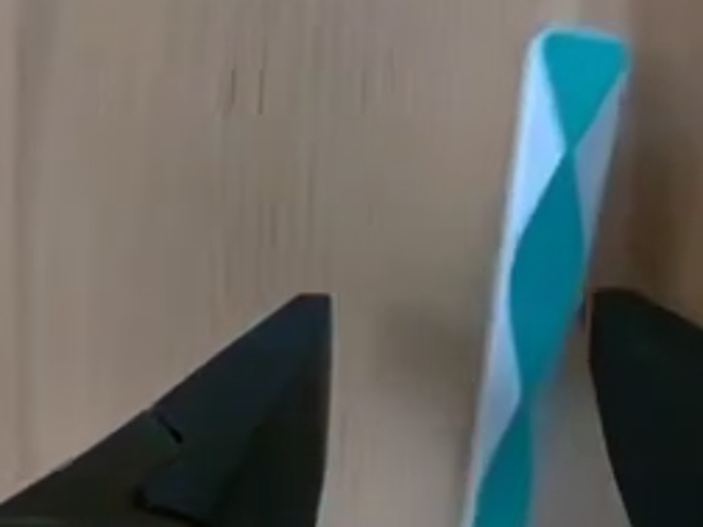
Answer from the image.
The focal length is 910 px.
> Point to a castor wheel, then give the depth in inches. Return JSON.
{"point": null, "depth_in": null}
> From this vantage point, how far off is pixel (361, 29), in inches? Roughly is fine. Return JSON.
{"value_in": 4}
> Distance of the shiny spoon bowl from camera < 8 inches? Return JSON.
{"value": null}
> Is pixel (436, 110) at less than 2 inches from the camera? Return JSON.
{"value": false}
